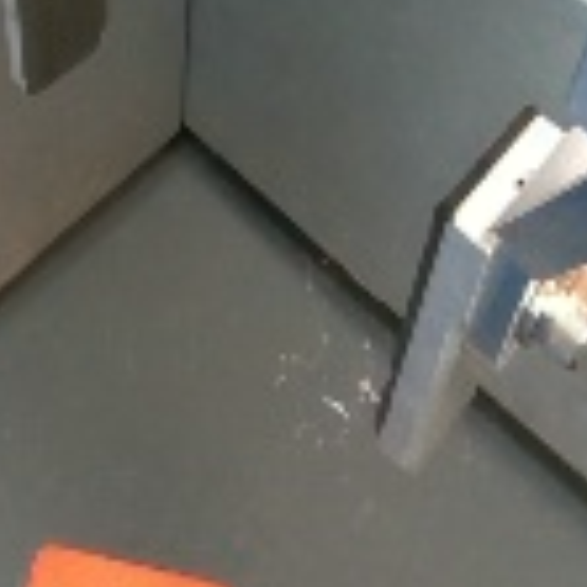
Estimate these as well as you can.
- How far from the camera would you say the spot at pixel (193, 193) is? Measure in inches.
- The estimated depth of the spot at pixel (193, 193) from the camera is 15.7in.
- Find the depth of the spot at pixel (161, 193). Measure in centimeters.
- The spot at pixel (161, 193) lies at roughly 39.6cm from the camera.
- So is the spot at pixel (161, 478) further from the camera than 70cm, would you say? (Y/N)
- N
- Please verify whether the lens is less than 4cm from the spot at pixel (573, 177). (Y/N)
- N
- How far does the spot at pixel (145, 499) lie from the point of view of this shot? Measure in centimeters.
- The distance between the lens and the spot at pixel (145, 499) is 31.3cm.
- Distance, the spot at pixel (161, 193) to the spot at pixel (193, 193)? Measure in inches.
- The vector from the spot at pixel (161, 193) to the spot at pixel (193, 193) has a length of 0.6in.
